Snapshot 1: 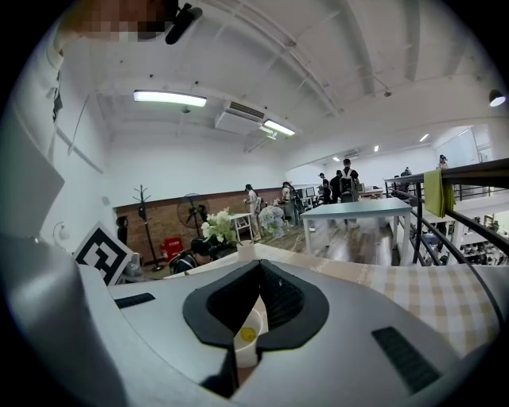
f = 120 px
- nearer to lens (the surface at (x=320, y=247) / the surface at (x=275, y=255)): the surface at (x=275, y=255)
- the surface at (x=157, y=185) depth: 2.3 m
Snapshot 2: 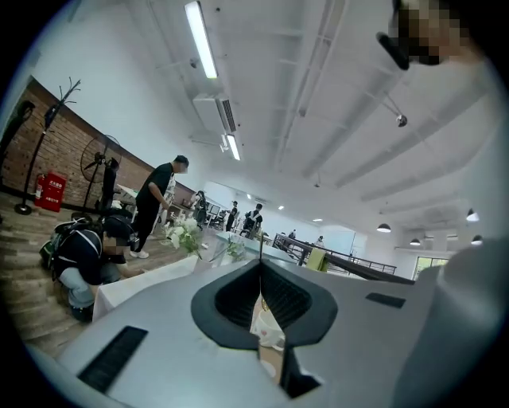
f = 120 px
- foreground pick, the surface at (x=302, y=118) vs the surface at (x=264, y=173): the surface at (x=302, y=118)
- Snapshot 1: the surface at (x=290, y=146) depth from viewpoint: 4.5 m
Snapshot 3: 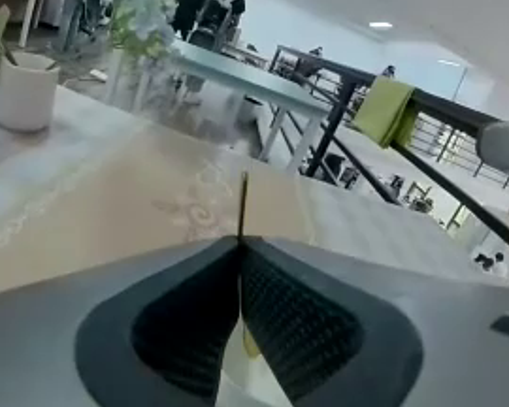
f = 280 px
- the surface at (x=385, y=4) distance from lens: 3.4 m
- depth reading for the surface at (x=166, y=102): 2.6 m
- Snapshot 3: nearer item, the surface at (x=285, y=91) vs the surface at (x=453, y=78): the surface at (x=285, y=91)
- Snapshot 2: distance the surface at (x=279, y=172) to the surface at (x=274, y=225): 2.3 m
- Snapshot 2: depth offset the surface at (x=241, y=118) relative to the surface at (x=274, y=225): -2.5 m
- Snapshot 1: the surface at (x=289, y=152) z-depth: 4.6 m
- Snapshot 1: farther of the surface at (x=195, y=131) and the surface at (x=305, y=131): the surface at (x=305, y=131)
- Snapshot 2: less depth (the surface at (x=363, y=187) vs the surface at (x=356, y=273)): the surface at (x=356, y=273)
